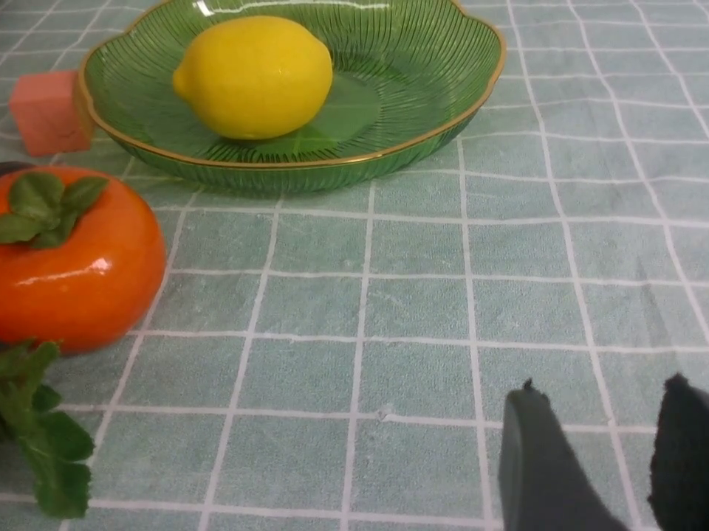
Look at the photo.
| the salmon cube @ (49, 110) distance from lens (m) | 0.386 |
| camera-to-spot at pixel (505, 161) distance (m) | 0.387 |
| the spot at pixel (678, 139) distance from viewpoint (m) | 0.399 |
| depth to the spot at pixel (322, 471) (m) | 0.246 |
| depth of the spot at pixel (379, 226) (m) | 0.348 |
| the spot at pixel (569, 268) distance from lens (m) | 0.321 |
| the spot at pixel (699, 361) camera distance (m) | 0.278 |
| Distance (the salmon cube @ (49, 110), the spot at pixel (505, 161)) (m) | 0.264 |
